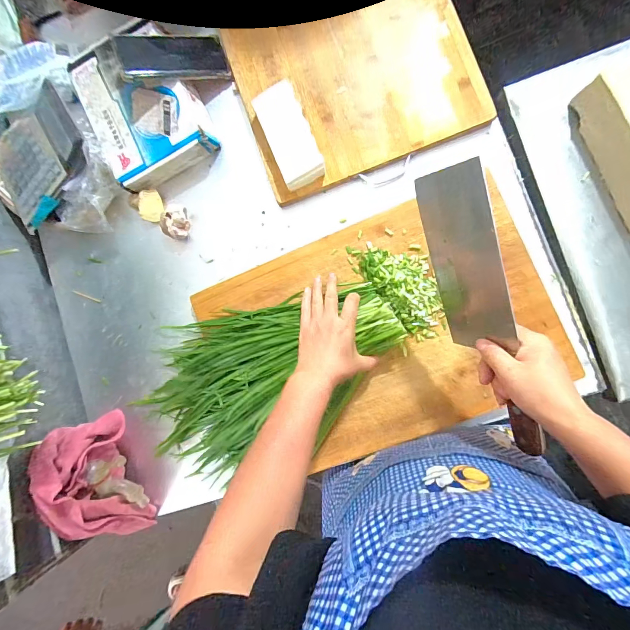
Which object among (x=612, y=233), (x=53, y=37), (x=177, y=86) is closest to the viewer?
(x=612, y=233)

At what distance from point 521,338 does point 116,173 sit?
0.622 m

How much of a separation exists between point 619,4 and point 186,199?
6.108 feet

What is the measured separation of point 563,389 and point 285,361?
32.0 centimetres

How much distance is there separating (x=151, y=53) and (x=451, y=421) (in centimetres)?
73.0

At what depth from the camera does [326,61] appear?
539mm

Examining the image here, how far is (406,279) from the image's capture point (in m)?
0.495

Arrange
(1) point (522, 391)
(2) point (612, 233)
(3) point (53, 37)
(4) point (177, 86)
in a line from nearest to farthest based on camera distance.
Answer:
1. (1) point (522, 391)
2. (2) point (612, 233)
3. (4) point (177, 86)
4. (3) point (53, 37)

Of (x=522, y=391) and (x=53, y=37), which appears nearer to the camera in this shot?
(x=522, y=391)

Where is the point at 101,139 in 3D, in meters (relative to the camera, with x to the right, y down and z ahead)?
(-0.347, -0.284, 0.554)

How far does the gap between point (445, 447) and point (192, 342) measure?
1.319 feet

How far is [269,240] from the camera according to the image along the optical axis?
0.563m

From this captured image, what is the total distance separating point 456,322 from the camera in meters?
0.418

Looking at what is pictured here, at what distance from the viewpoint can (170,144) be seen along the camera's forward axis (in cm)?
54.2

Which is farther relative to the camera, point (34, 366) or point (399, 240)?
point (34, 366)

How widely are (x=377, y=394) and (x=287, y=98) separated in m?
0.464

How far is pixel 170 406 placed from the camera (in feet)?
1.868

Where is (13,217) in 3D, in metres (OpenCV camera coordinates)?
(-0.524, -0.169, 0.594)

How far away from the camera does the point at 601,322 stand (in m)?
0.509

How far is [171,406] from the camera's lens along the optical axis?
1.867 feet

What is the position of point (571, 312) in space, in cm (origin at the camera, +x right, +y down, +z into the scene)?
(36.9, -0.4, 49.1)

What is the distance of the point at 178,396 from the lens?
0.557 m

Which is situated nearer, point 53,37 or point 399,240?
point 399,240
